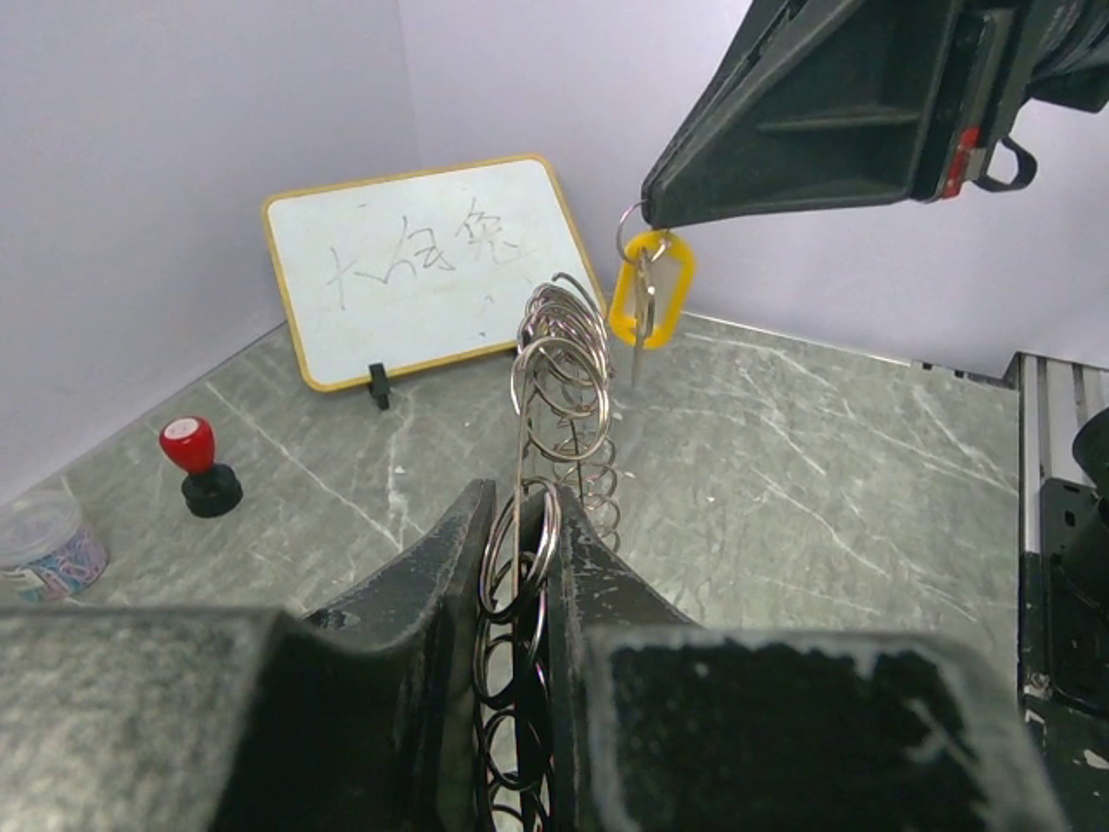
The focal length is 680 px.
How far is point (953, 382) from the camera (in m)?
0.633
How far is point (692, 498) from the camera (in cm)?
52.6
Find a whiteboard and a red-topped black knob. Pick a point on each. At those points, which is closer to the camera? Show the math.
Whiteboard: at (409, 273), depth ≈ 65.9 cm
Red-topped black knob: at (214, 493), depth ≈ 51.7 cm
Depths: 51.7 < 65.9
Closer: red-topped black knob
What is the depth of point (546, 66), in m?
0.722
